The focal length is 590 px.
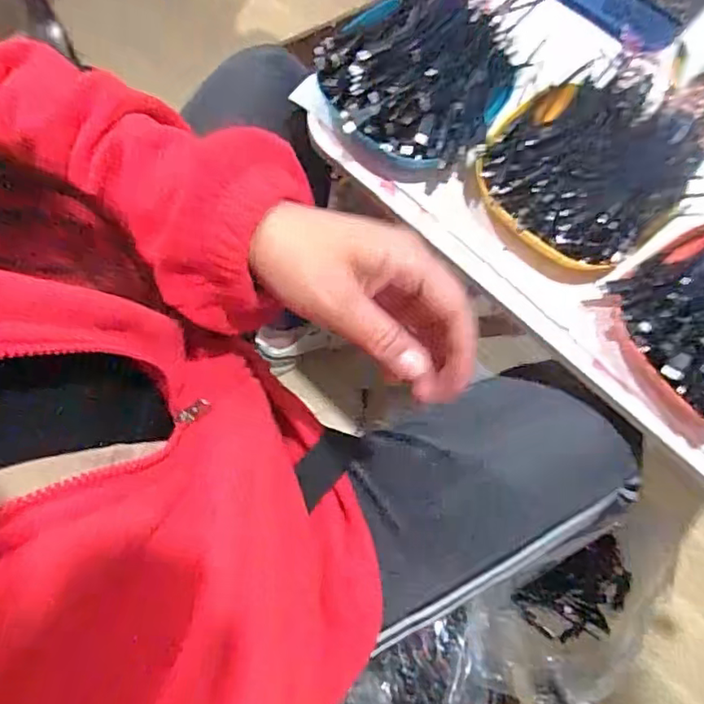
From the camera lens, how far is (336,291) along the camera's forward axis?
0.286 meters

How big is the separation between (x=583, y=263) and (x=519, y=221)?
5.3 cm

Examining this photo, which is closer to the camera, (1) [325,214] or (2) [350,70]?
(1) [325,214]

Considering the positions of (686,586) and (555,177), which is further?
(686,586)

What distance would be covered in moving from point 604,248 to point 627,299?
1.50 inches

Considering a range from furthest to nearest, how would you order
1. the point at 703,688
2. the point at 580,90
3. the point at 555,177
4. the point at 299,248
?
the point at 703,688 > the point at 580,90 > the point at 555,177 > the point at 299,248

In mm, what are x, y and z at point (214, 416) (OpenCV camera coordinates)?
(-83, 39, 352)

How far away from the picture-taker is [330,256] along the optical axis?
28.6cm

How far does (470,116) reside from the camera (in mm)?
444

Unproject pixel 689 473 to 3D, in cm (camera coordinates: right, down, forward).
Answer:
(49.3, 17.7, 87.8)

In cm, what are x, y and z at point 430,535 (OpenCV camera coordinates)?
(6.1, 14.4, 46.1)

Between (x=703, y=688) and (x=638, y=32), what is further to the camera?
(x=703, y=688)

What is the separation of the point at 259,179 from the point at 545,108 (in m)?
0.270

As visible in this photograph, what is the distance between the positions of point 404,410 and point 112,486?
310 millimetres

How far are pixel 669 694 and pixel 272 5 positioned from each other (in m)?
1.364

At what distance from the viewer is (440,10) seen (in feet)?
1.436

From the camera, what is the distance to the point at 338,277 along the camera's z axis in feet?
0.932

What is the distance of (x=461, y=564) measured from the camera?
1.484 ft

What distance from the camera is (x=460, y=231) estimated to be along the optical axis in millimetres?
454

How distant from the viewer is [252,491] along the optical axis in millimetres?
362

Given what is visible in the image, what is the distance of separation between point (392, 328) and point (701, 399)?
0.223m

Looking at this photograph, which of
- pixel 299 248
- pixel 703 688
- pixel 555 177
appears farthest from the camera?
pixel 703 688

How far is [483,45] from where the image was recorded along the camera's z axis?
451 mm
